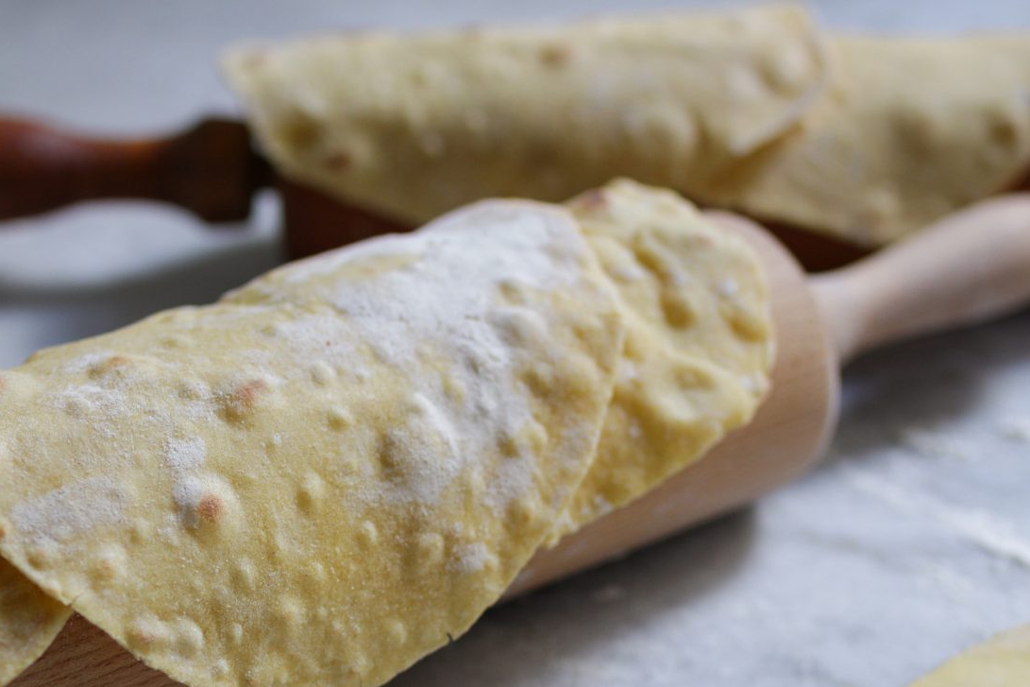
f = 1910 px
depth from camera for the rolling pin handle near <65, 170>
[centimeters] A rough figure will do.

51

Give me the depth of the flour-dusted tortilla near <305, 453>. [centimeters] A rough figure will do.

33

